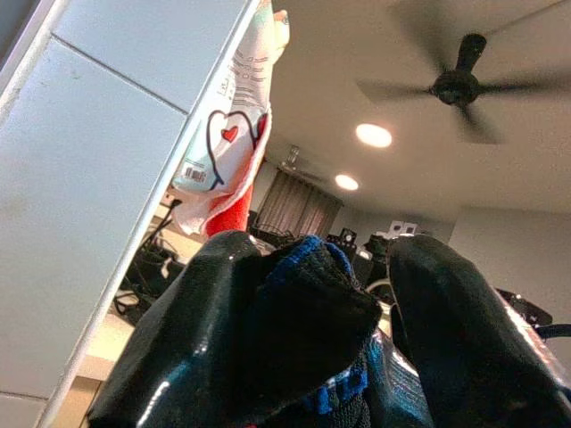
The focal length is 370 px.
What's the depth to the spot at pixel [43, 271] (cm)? 30.8 cm
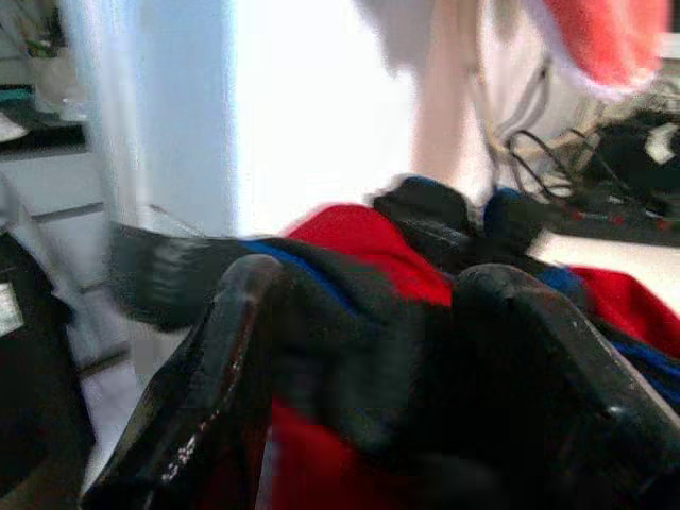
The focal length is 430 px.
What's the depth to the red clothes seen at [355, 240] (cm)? 18.0 cm
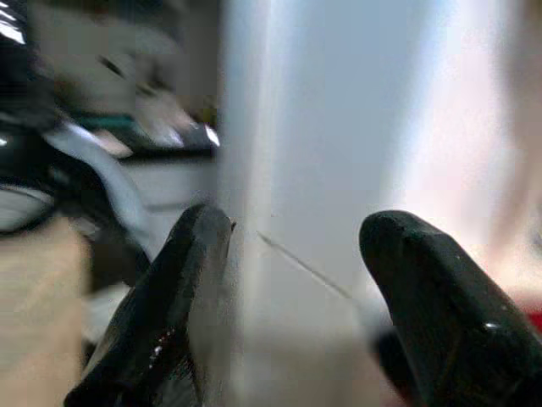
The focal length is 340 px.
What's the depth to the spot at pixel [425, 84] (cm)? 23.5 cm
